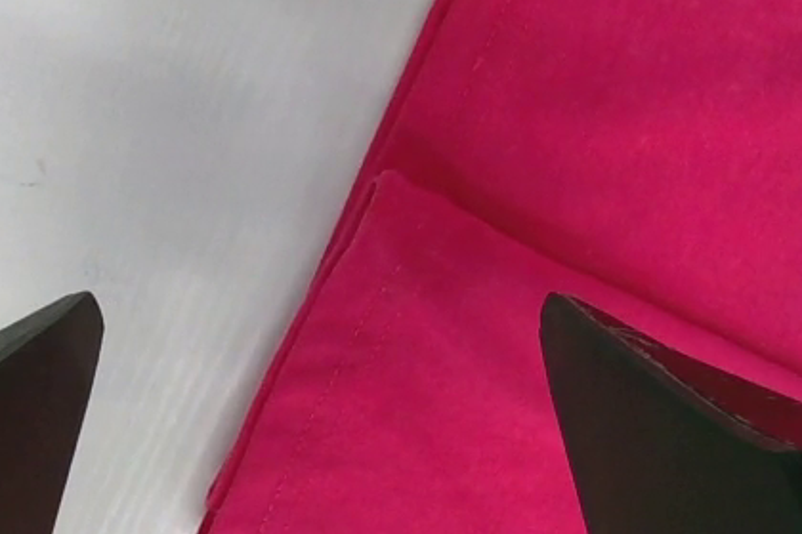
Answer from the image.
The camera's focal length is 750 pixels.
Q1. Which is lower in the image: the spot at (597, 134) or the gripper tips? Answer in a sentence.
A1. The gripper tips are lower in the image.

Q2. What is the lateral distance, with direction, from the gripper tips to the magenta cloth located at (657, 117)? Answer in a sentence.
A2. The left/right displacement of the magenta cloth relative to the tool tip is 0.084 m to the right.

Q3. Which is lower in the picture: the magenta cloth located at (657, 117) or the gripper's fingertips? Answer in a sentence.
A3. The gripper's fingertips are lower in the picture.

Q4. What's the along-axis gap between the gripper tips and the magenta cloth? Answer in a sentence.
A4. Ignoring sideways offset, the magenta cloth is ahead of the fingertips along the tool axis by 0.056 m.

